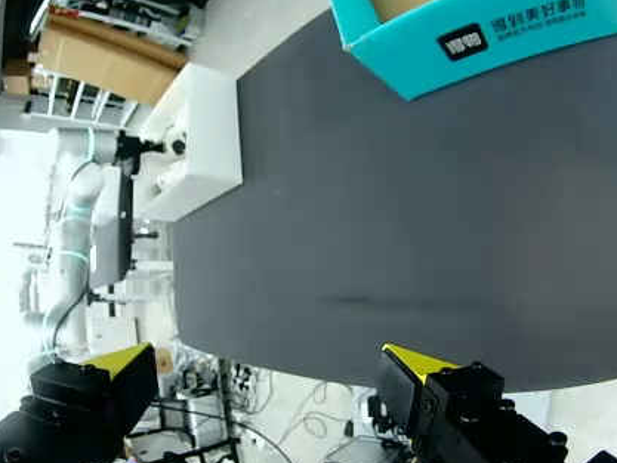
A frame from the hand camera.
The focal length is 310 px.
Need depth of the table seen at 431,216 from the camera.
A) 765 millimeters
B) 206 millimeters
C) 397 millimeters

C

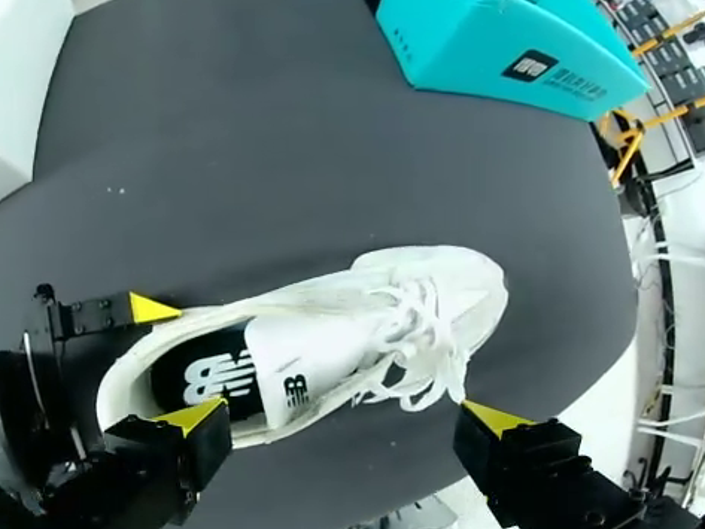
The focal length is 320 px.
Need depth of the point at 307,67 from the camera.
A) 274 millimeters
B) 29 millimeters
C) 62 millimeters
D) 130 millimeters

A

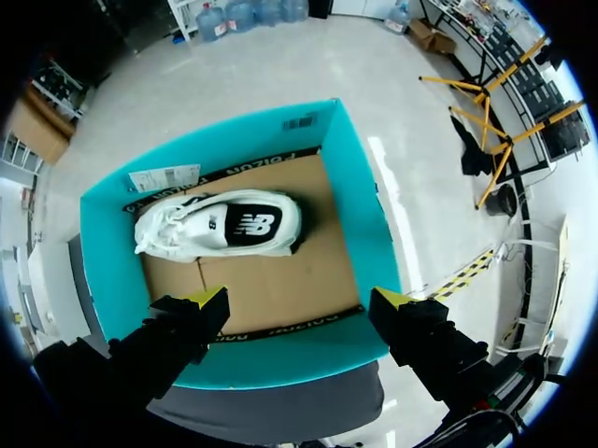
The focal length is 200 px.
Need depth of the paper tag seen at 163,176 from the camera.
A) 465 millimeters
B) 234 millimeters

B

